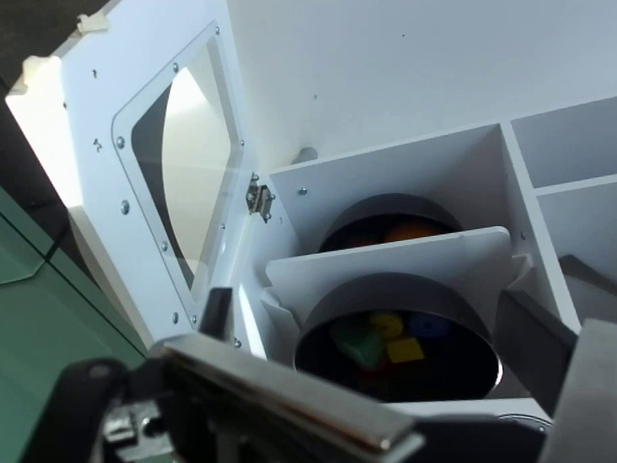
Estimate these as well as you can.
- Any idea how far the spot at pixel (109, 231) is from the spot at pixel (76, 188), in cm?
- 3.2 cm.
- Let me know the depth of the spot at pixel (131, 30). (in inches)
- 10.0 in.
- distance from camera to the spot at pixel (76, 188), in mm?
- 211 mm.
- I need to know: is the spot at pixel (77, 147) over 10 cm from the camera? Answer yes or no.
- Yes.
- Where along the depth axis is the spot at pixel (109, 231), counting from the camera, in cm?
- 23.6 cm.
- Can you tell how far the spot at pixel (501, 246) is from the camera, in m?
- 0.398 m.
